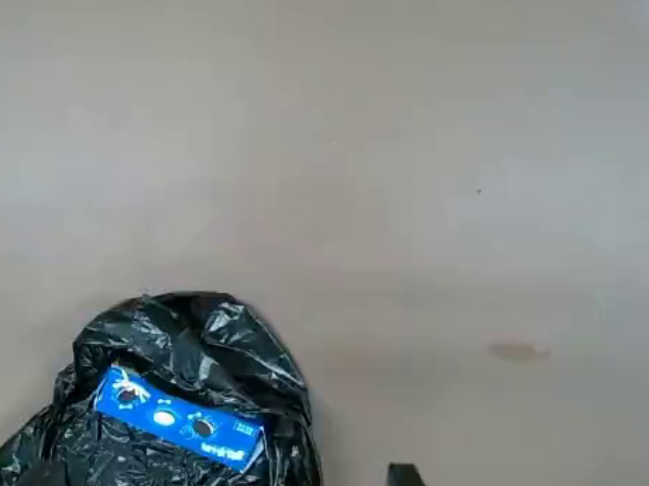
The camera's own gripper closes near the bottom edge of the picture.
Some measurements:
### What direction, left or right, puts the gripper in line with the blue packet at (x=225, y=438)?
Left

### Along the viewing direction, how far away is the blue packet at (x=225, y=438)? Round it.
23 in

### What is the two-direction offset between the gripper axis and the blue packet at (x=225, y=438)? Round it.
Left: 1 in; down: 6 in

